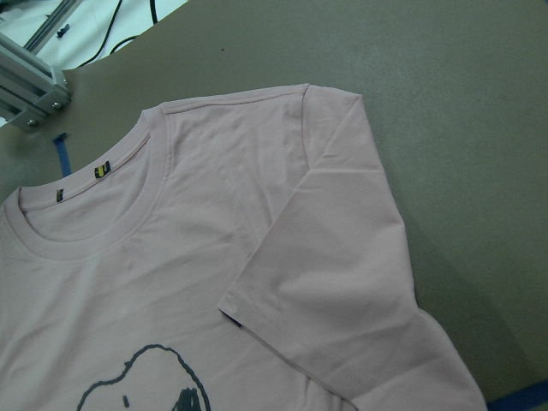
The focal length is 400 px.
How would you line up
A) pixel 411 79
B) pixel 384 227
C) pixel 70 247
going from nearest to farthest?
pixel 384 227 < pixel 411 79 < pixel 70 247

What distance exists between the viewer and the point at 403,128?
0.273 metres

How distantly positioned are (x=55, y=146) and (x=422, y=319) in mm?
365

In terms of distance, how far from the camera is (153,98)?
0.364 metres

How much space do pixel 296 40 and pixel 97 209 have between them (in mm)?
224

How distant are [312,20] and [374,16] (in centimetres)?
5.0

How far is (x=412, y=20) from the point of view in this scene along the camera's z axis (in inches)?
11.55

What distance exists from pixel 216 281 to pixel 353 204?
0.113m

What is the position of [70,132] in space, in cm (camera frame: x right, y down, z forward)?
(-20.1, -7.1, 38.8)

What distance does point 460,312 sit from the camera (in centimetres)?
22.9

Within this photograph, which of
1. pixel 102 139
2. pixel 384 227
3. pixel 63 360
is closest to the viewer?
pixel 384 227

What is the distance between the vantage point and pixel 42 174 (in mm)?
387

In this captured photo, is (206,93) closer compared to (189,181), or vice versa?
(189,181)

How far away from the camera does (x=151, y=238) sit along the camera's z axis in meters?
0.320

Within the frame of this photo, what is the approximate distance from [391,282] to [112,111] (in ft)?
0.973

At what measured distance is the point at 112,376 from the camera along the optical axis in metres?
0.296

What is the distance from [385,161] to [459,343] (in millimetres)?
121

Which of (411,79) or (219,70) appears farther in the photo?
(219,70)

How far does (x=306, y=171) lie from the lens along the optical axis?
0.288 meters

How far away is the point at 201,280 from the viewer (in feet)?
0.961

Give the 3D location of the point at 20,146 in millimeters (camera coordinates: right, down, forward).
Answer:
(-263, -59, 408)

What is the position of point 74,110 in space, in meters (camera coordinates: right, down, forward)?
(-0.199, -0.094, 0.394)
